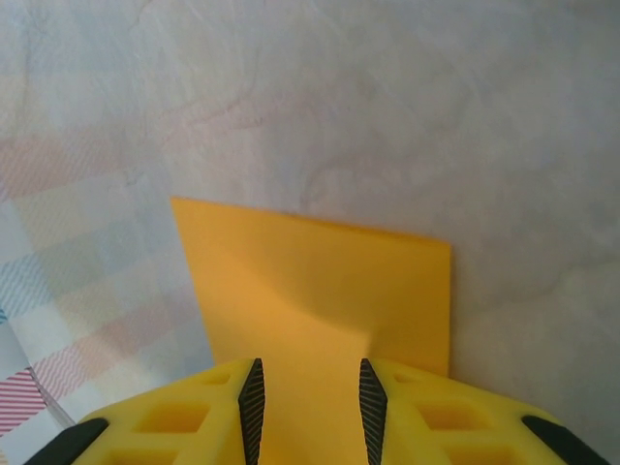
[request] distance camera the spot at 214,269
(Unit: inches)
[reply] around 5.0 inches
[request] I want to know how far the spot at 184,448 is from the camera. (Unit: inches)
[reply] around 2.2 inches
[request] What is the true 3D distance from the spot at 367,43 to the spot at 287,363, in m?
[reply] around 0.094 meters
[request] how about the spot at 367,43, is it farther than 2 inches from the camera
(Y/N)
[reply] Y
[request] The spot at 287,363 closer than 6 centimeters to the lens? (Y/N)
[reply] N
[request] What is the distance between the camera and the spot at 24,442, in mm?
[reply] around 605 millimeters
